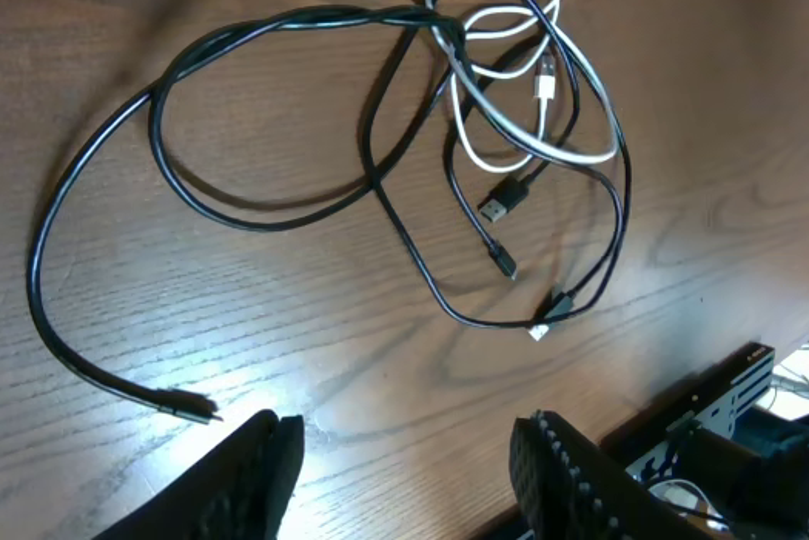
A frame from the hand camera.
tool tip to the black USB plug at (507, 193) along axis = 243 mm.
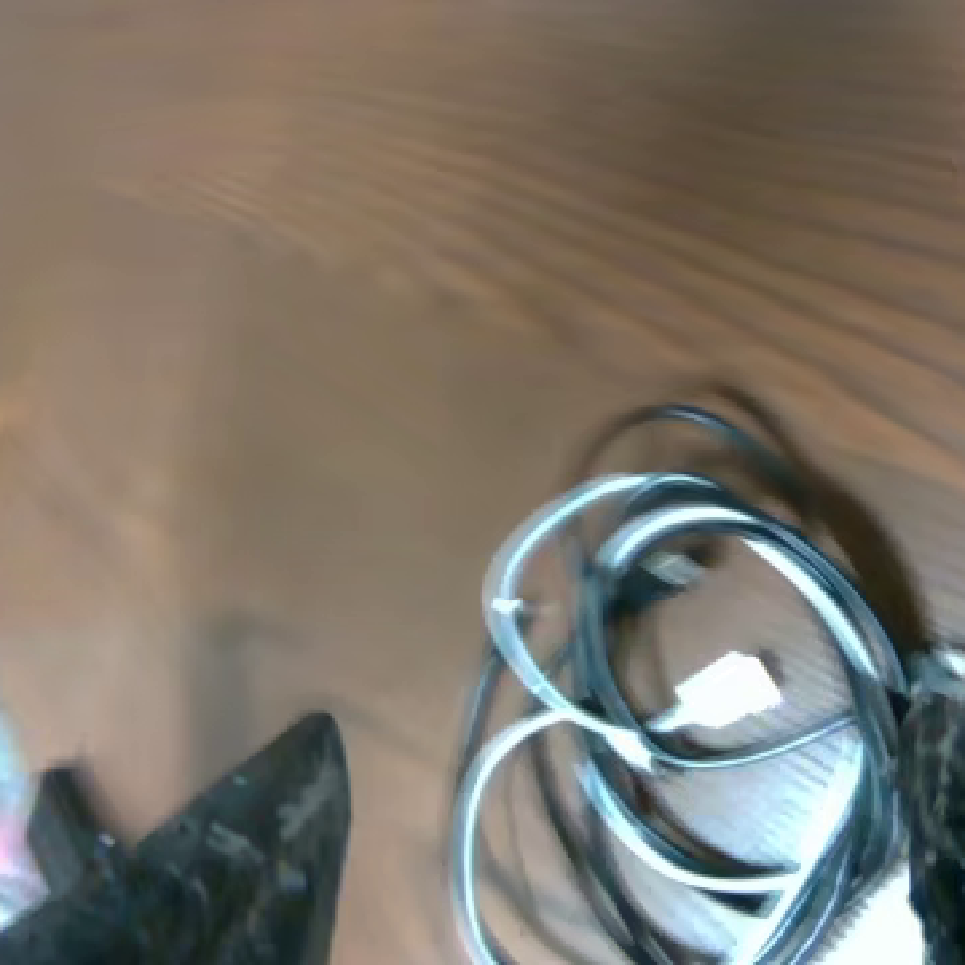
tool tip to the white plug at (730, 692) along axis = 151 mm.
